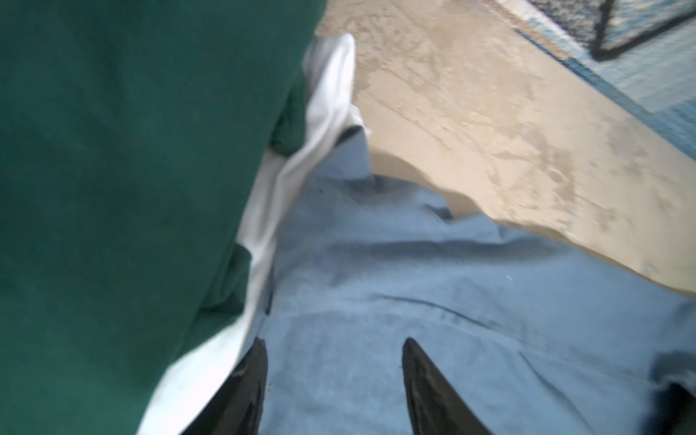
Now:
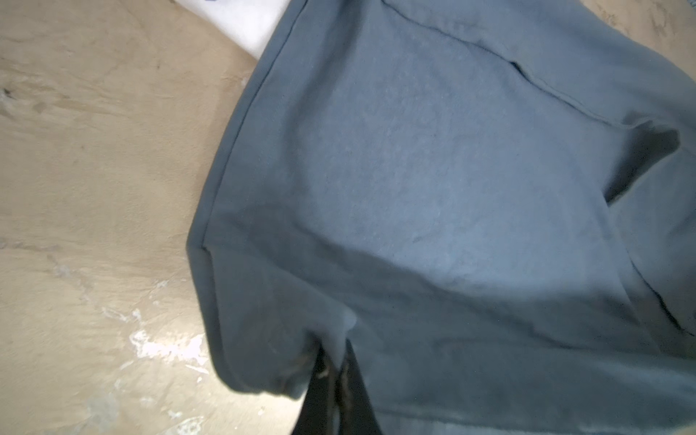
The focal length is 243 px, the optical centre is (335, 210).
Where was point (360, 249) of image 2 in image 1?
out of view
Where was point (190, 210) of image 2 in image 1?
out of view
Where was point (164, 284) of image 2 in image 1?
out of view
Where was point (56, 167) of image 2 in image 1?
out of view
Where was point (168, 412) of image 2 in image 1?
out of view
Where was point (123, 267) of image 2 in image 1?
out of view
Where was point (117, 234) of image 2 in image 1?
out of view
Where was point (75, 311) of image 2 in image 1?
out of view
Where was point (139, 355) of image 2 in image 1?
out of view
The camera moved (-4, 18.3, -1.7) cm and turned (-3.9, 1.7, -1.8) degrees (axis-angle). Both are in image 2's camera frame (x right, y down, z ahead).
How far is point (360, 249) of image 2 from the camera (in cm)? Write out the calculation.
Match in image 1: out of view, so can't triangulate
Estimated depth ≈ 16.6 cm
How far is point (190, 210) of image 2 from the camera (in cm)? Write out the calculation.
Match in image 1: out of view, so can't triangulate
Estimated depth ≈ 14.3 cm
